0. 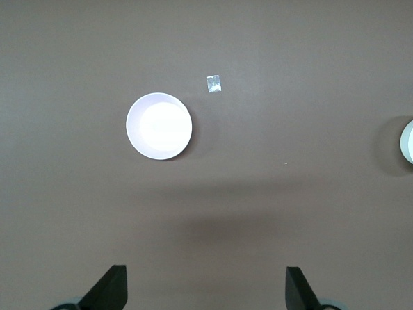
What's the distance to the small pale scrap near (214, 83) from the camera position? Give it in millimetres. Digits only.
513
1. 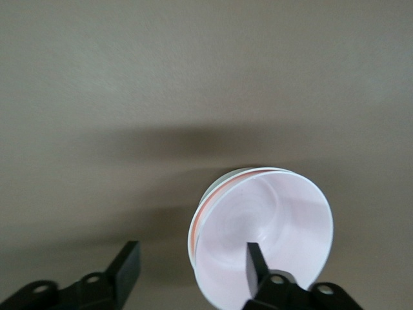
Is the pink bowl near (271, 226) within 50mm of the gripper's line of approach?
No.
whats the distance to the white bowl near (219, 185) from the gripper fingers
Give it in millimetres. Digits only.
58
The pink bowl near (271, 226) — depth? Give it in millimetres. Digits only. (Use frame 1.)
242
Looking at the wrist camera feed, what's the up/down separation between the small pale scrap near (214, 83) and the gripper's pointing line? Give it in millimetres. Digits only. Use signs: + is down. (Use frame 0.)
-195
